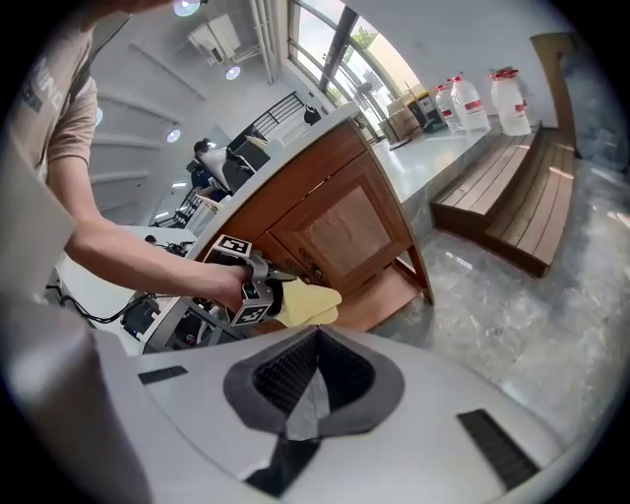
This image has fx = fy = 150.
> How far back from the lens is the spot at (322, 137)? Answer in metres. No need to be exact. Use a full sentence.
Looking through the camera, the spot at (322, 137) is about 0.25 m away.
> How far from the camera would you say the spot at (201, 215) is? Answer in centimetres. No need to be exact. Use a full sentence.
The range from the camera to the spot at (201, 215) is 499 cm.
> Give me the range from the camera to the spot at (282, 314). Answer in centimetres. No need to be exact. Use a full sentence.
Relative to the camera, the spot at (282, 314) sits at a depth of 32 cm.
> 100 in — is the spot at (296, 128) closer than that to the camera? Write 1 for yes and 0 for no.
0
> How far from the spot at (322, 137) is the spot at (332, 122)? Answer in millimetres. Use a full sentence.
The spot at (322, 137) lies at a distance from the spot at (332, 122) of about 34 mm.
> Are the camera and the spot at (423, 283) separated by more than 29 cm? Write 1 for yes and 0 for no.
1
